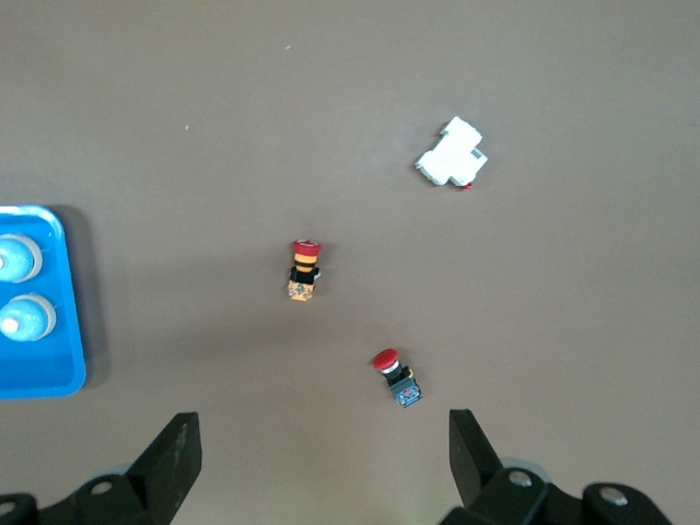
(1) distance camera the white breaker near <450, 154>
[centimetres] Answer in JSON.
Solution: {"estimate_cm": 53.1}
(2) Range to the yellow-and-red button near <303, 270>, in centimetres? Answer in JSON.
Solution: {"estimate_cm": 56.0}
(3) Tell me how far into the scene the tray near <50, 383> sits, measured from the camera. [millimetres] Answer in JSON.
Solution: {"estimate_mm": 592}
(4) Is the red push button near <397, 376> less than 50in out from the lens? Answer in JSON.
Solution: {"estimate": true}
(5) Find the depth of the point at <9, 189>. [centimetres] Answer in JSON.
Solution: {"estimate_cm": 56.4}
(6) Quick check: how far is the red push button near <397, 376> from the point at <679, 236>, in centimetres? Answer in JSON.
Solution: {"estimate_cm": 43.8}
